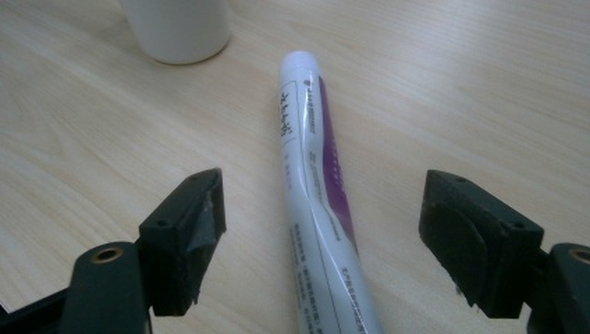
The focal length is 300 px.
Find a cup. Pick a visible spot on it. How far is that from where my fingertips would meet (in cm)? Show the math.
Where the fingertips would meet: pixel (318, 184), depth ≈ 11.2 cm
Cup: pixel (177, 24), depth ≈ 19.9 cm
Ahead = object depth − fingertip depth = 19.9 − 11.2 = 8.7 cm
Right of the fingertips ≈ -8.6 cm
Down from the fingertips ≈ -10.1 cm
Total distance = √(ahead² + right² + down²) = √(8.7² + (-8.6)² + (-10.1)²) = 15.9 cm
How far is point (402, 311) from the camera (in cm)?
12.9
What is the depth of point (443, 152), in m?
0.180
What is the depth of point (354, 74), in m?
0.220
